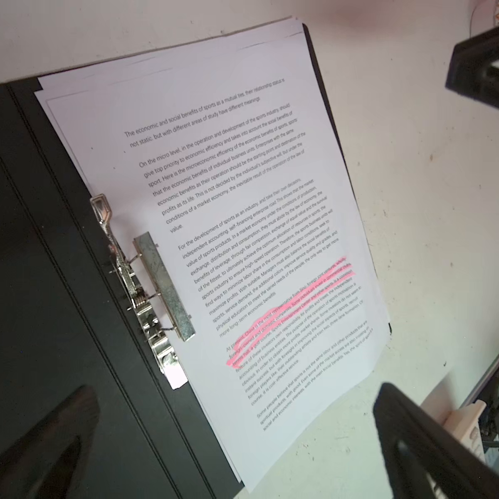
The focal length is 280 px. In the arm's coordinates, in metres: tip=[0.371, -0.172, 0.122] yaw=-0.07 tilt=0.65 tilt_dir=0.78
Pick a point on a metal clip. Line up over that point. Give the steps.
Metal clip: pixel (149, 294)
Going straight down, the gripper lands at: (156, 326)
Gap right in the image ≈ -0.005 m
Gap up in the image ≈ 0.021 m
Image right, in the arm's axes = (cos(yaw), sin(yaw)) = (cos(-0.07), sin(-0.07)) = (0.998, -0.070)
Image up, in the arm's axes = (-sin(yaw), cos(yaw)) = (0.070, 0.998)
Move = gap right * image right + gap up * image up = -0.005 * (0.998, -0.070) + 0.021 * (0.070, 0.998) = (-0.004, 0.021) m
New position = tip + move = (0.371, -0.172) + (-0.004, 0.021) = (0.367, -0.151) m
Distance to move = sqrt((-0.004)^2 + 0.021^2) = 0.021 m
Already lined up (within 0.02 m)? 0.021 >= 0.02, so no
